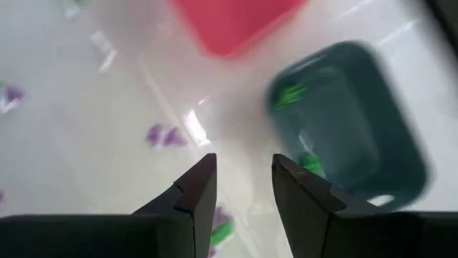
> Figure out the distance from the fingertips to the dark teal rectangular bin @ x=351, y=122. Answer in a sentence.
The separation between the fingertips and the dark teal rectangular bin measures 0.189 metres.
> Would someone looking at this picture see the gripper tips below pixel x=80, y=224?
No.
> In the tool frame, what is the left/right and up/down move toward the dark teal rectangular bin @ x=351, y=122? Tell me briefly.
Shift 0.123 metres to the right and 0.028 metres down.
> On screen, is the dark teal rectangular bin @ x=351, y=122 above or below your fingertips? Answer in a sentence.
The dark teal rectangular bin @ x=351, y=122 appears above the fingertips in the picture.
